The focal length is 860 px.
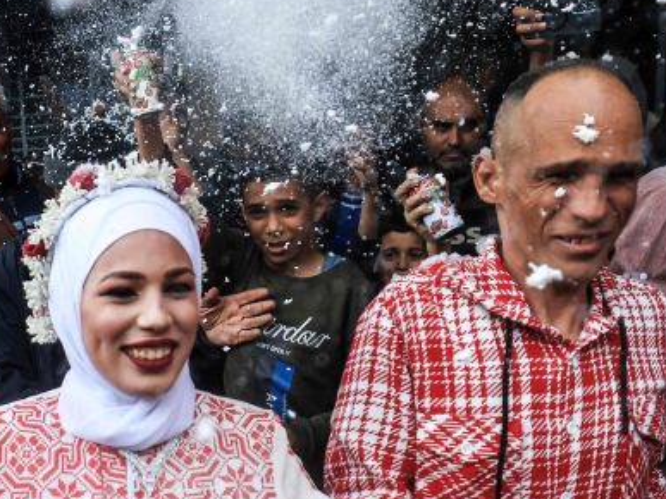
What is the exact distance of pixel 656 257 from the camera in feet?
8.77

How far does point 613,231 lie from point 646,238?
3.11 ft

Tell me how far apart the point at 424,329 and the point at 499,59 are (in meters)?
3.60

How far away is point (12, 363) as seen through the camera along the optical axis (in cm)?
260

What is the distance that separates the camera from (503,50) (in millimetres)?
5191

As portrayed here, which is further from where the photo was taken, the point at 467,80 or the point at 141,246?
the point at 467,80

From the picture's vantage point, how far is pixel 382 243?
12.5 ft

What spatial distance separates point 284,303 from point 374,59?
2.71 m

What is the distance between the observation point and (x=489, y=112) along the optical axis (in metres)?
4.55

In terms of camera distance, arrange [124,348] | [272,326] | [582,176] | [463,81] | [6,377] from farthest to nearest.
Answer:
[463,81] > [272,326] > [6,377] > [582,176] > [124,348]

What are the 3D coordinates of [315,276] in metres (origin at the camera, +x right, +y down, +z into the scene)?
(-0.07, 0.10, 3.21)

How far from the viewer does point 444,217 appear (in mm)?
3270

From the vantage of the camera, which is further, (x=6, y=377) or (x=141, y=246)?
(x=6, y=377)

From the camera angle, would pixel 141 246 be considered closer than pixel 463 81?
Yes

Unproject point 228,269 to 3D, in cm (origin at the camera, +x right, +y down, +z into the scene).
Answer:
(-41, 8, 330)

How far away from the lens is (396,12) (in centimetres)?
549

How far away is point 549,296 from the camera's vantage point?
1865mm

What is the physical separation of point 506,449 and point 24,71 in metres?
5.87

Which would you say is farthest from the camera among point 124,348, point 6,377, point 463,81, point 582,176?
point 463,81

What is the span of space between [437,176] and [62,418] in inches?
90.8

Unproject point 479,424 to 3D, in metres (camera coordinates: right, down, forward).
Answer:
(0.28, 0.35, 1.76)

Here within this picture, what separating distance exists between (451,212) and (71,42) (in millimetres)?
4433

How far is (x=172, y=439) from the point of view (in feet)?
5.05
